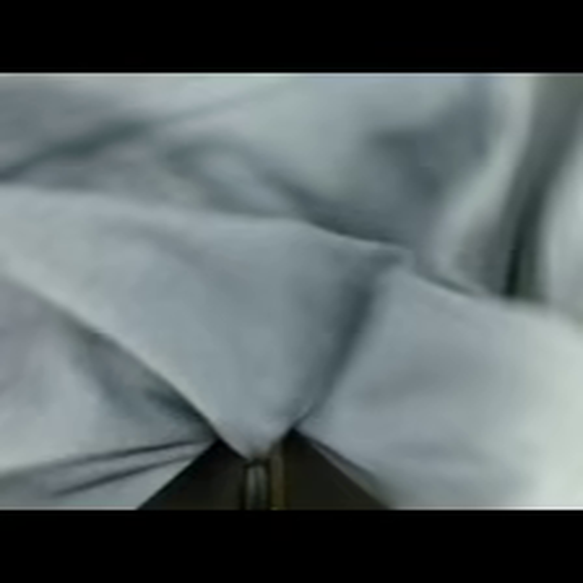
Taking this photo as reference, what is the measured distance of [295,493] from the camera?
0.476 feet

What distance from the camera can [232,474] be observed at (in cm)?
15.1
